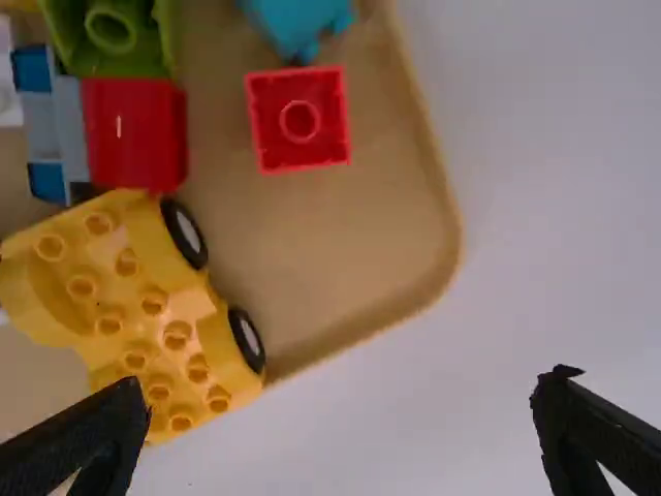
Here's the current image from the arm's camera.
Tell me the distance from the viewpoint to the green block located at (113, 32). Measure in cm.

11.9 cm

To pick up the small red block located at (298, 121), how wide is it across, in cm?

3.1 cm

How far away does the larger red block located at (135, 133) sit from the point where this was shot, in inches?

4.8 in

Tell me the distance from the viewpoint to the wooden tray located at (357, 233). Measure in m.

0.172 m

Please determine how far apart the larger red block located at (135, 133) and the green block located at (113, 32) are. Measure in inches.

1.2 in

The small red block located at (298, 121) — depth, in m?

0.134 m

